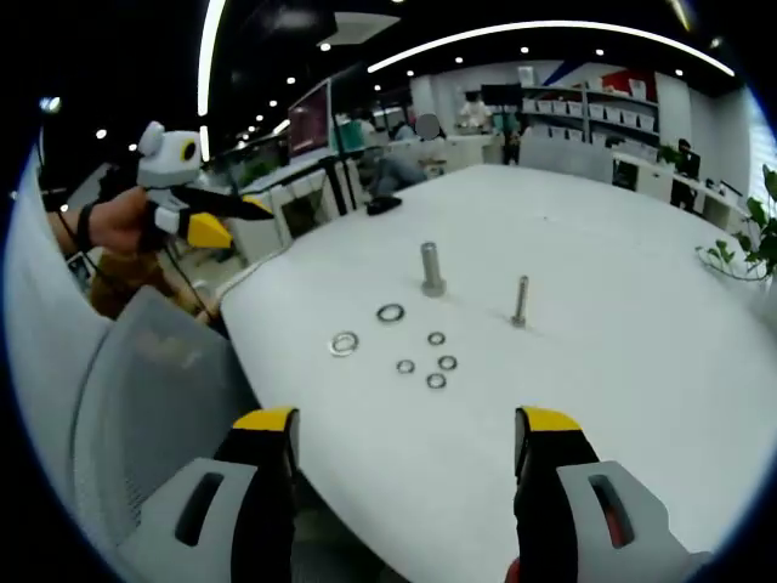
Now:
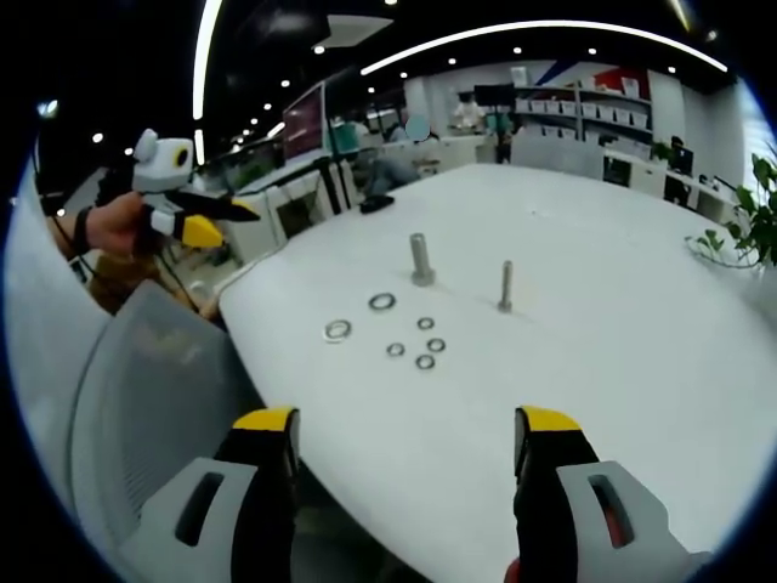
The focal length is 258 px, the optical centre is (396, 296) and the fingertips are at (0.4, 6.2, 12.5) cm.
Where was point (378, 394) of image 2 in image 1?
[386, 411]
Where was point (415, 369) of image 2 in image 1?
[425, 388]
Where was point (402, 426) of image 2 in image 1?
[411, 446]
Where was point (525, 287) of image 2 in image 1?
[537, 299]
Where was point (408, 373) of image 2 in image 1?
[417, 391]
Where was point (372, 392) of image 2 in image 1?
[380, 410]
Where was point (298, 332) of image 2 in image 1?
[303, 340]
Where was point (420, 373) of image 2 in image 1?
[430, 392]
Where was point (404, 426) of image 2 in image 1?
[413, 446]
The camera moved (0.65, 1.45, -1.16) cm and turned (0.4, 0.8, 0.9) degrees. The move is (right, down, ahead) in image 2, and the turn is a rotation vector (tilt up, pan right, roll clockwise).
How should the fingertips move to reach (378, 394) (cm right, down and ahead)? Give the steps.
In image 1: (386, 411)
Lens distortion: too large to triangulate
Estimated depth ≈ 21.7 cm
Right of the camera ≈ -1.6 cm
Down from the camera ≈ 8.6 cm
Offset = (right, down, depth) − fingertips = (-1.6, 8.6, 21.7) − (0.4, 6.2, 12.5) = (-2.0, 2.4, 9.2) cm
Would the fingertips close on that exact spot? no
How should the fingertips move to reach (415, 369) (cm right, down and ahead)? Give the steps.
In image 1: (425, 388)
Lens distortion: too large to triangulate
Estimated depth ≈ 23.2 cm
Right of the camera ≈ 1.8 cm
Down from the camera ≈ 6.7 cm
Offset = (right, down, depth) − fingertips = (1.8, 6.7, 23.2) − (0.4, 6.2, 12.5) = (1.4, 0.5, 10.7) cm
Would the fingertips close on that exact spot? no
